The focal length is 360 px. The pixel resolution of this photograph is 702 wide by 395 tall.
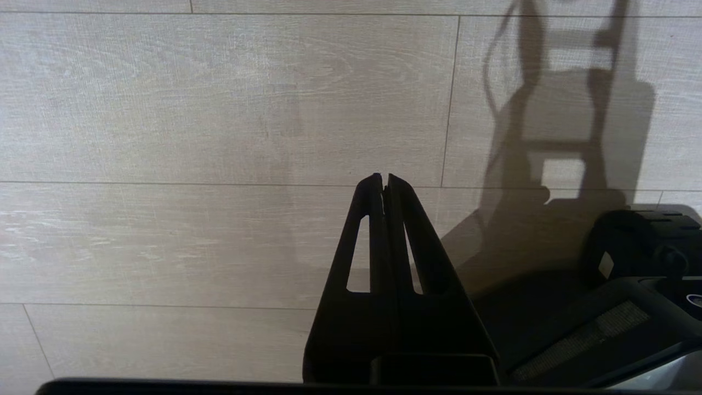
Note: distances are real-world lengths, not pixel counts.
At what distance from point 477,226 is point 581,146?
0.156 m

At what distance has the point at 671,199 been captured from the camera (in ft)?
1.485

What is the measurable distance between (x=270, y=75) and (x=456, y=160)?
24.2 centimetres

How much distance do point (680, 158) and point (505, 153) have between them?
0.213 meters

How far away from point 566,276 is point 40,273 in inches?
29.74

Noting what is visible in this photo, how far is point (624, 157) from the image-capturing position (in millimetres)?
432

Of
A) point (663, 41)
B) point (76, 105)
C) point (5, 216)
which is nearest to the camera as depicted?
point (663, 41)

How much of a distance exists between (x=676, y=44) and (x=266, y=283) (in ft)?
1.866

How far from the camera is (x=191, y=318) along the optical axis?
0.541 meters

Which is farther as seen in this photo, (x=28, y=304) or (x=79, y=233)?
(x=28, y=304)

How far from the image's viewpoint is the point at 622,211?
0.450 m

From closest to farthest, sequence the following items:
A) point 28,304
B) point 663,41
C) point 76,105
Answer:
1. point 663,41
2. point 76,105
3. point 28,304

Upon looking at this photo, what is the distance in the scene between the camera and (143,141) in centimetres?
43.7

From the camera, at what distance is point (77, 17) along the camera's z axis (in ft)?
1.259

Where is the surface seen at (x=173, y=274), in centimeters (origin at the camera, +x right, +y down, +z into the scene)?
(-26.0, 10.6, 51.2)

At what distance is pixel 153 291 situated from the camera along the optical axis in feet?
1.721

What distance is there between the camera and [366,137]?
429mm

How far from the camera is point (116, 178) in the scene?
0.456 meters

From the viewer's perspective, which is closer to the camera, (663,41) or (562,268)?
(663,41)

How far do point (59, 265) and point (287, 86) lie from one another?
42.8 cm

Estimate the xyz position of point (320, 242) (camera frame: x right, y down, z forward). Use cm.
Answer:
(-4.5, 5.6, 48.7)

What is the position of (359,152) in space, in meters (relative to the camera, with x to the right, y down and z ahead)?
(0.008, -0.059, 0.436)
